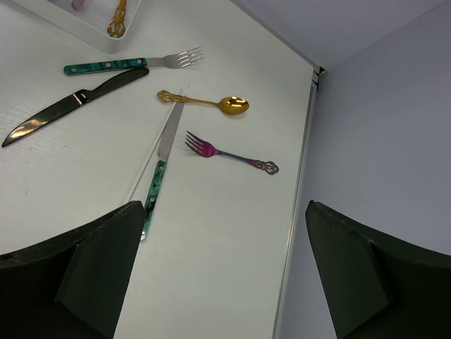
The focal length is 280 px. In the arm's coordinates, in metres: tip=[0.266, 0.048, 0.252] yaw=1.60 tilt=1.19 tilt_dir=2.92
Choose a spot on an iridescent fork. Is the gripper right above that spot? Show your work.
Iridescent fork: at (232, 155)
Going straight down, the gripper lands at: (123, 227)
Error right in the picture ≈ 0.170 m
Error up in the picture ≈ 0.125 m
Picture right, in the arm's axes = (cos(yaw), sin(yaw)) = (cos(1.60), sin(1.60)) = (-0.029, 1.000)
Picture up, in the arm's axes = (-sin(yaw), cos(yaw)) = (-1.000, -0.029)
Move = error right · picture right + error up · picture up = 0.170 · (-0.029, 1.000) + 0.125 · (-1.000, -0.029) = (-0.130, 0.166) m
Goal = tip + move = (0.266, 0.048) + (-0.130, 0.166) = (0.136, 0.214) m
Distance to move = √((-0.130)² + 0.166²) = 0.211 m
Lined up (within 0.02 m)? 0.211 ≥ 0.02, so no
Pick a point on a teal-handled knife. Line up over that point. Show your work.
Teal-handled knife: at (161, 169)
Going straight down, the gripper lands at: (123, 227)
Error right in the picture ≈ 0.044 m
Error up in the picture ≈ 0.083 m
Picture right, in the arm's axes = (cos(yaw), sin(yaw)) = (cos(1.60), sin(1.60)) = (-0.029, 1.000)
Picture up, in the arm's axes = (-sin(yaw), cos(yaw)) = (-1.000, -0.029)
Move = error right · picture right + error up · picture up = 0.044 · (-0.029, 1.000) + 0.083 · (-1.000, -0.029) = (-0.084, 0.042) m
Goal = tip + move = (0.266, 0.048) + (-0.084, 0.042) = (0.182, 0.090) m
Distance to move = √((-0.084)² + 0.042²) = 0.094 m
Lined up to begin with (within 0.02 m)? 0.094 ≥ 0.02, so no
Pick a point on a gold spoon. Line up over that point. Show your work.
Gold spoon: at (204, 102)
Going straight down, the gripper lands at: (123, 227)
Error right in the picture ≈ 0.113 m
Error up in the picture ≈ 0.209 m
Picture right, in the arm's axes = (cos(yaw), sin(yaw)) = (cos(1.60), sin(1.60)) = (-0.029, 1.000)
Picture up, in the arm's axes = (-sin(yaw), cos(yaw)) = (-1.000, -0.029)
Move = error right · picture right + error up · picture up = 0.113 · (-0.029, 1.000) + 0.209 · (-1.000, -0.029) = (-0.212, 0.107) m
Goal = tip + move = (0.266, 0.048) + (-0.212, 0.107) = (0.054, 0.155) m
Distance to move = √((-0.212)² + 0.107²) = 0.237 m
Lined up to begin with (within 0.02 m)? 0.237 ≥ 0.02, so no
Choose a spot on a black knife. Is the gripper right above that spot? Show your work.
Black knife: at (70, 106)
Going straight down, the gripper lands at: (123, 227)
Error right in the picture ≈ -0.081 m
Error up in the picture ≈ 0.149 m
Picture right, in the arm's axes = (cos(yaw), sin(yaw)) = (cos(1.60), sin(1.60)) = (-0.029, 1.000)
Picture up, in the arm's axes = (-sin(yaw), cos(yaw)) = (-1.000, -0.029)
Move = error right · picture right + error up · picture up = -0.081 · (-0.029, 1.000) + 0.149 · (-1.000, -0.029) = (-0.147, -0.085) m
Goal = tip + move = (0.266, 0.048) + (-0.147, -0.085) = (0.119, -0.037) m
Distance to move = √((-0.147)² + (-0.085)²) = 0.170 m
Lined up (within 0.02 m)? 0.170 ≥ 0.02, so no
